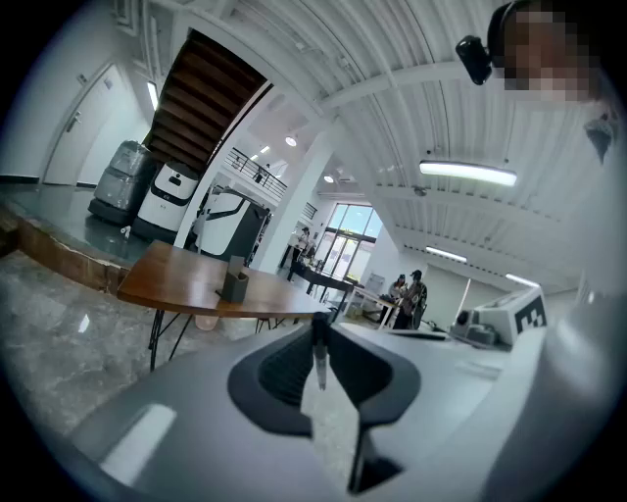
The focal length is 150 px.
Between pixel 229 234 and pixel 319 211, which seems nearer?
pixel 229 234

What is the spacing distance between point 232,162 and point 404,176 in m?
6.247

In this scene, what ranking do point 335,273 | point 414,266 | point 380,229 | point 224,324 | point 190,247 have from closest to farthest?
point 224,324, point 190,247, point 414,266, point 380,229, point 335,273

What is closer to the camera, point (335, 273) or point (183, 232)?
point (183, 232)

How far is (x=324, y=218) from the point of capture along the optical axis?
776.4 cm

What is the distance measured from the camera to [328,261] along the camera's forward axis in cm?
716.9

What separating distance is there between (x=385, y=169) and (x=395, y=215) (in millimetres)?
1630

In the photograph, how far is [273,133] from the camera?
4.979 metres

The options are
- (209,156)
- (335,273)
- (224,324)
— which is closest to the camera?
(224,324)

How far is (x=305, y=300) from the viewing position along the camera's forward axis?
2.968 feet

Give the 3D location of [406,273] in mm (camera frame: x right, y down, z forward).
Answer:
(3352, 824, 4975)

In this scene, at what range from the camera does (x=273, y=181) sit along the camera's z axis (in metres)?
6.564

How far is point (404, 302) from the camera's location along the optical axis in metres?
2.376

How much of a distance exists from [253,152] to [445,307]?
1021.7 centimetres

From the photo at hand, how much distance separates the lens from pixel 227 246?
1.591 m

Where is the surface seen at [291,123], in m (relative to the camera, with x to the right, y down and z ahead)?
(-0.895, -4.705, 4.401)

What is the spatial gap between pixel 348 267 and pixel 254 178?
19.122ft

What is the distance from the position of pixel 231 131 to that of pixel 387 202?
10.460 feet

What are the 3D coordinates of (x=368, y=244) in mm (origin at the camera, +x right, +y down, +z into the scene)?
(2334, -278, 6294)

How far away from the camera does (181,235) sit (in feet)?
3.600

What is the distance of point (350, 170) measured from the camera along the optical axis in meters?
2.212

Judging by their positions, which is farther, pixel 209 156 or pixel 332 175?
pixel 332 175

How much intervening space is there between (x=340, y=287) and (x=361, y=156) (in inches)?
85.11
